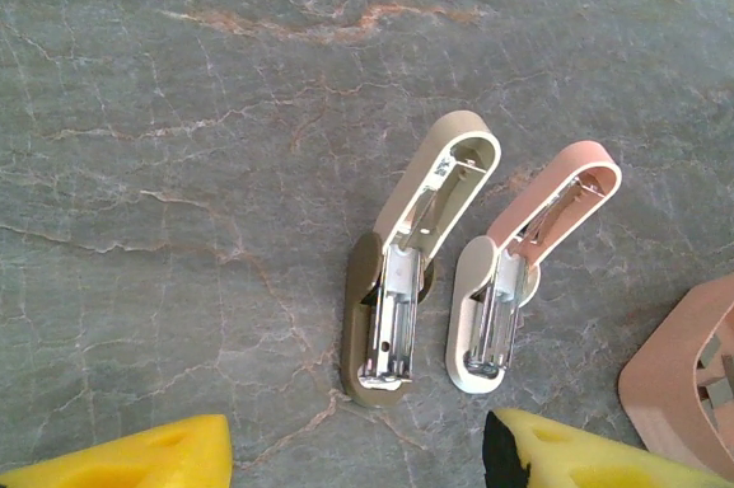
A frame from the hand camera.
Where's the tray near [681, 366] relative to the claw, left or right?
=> The answer is right.
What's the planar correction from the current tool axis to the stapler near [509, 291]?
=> It's 0.066m to the right and 0.038m down.
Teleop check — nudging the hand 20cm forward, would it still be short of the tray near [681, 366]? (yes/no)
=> no
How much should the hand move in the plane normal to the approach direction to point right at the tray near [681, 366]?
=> It's 0.151m to the right and 0.076m down in the gripper's frame.
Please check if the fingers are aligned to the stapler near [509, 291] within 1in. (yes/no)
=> no
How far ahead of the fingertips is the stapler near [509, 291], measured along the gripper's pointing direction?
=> 0.120m or so.
